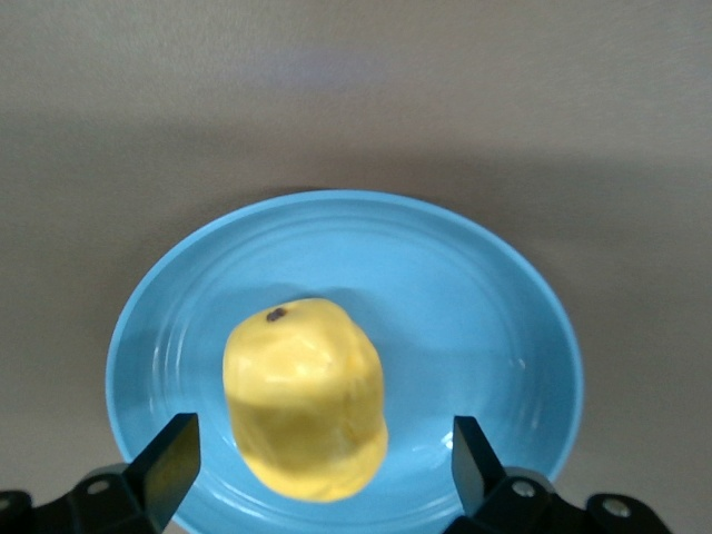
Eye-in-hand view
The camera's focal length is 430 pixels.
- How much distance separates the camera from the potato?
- 0.149 m
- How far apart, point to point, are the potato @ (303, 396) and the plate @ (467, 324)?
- 0.076 m
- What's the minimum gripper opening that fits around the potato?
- 0.059 m
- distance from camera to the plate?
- 0.183 m
